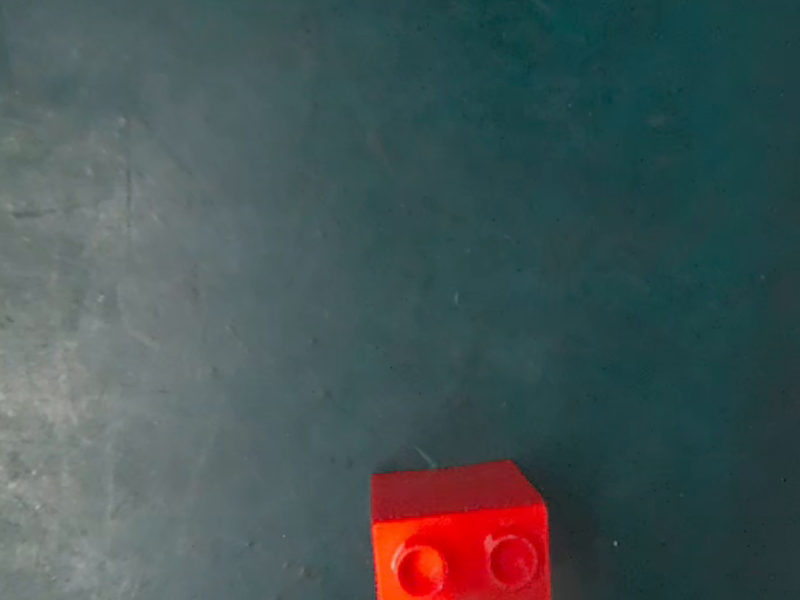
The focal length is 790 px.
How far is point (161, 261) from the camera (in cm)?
17.0
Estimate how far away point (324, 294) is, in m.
0.17
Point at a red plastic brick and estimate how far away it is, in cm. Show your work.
Location: (457, 517)
Endpoints: (374, 552), (548, 544)
Span in pixels = √((548 − 374)² + (552 − 544)²) = 174 px
Real span ≈ 3.2 cm
Distance = focal length × real span / span in pixels = 790 × 3.2 / 174 = 14.5 cm
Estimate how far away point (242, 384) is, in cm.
17.4
